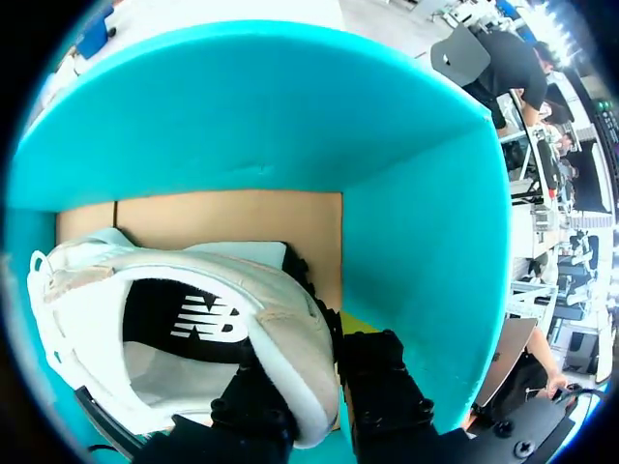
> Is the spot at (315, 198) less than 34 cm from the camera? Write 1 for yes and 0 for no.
1
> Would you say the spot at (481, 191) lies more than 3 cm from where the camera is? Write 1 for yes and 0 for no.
1
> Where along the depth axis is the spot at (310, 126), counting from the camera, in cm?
6.3
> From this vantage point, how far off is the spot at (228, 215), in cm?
14.4
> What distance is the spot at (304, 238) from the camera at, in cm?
16.3
